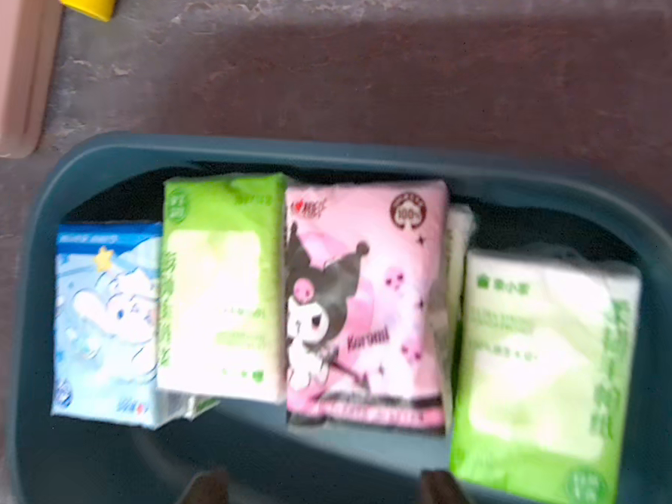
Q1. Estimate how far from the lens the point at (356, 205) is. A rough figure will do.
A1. Its depth is about 16cm.

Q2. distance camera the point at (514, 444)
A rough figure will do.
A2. Maybe 17cm.

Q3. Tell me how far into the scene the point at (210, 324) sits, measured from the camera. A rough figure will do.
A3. Maybe 18cm.

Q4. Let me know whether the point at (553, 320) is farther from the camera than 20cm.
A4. no

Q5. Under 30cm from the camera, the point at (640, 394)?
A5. yes

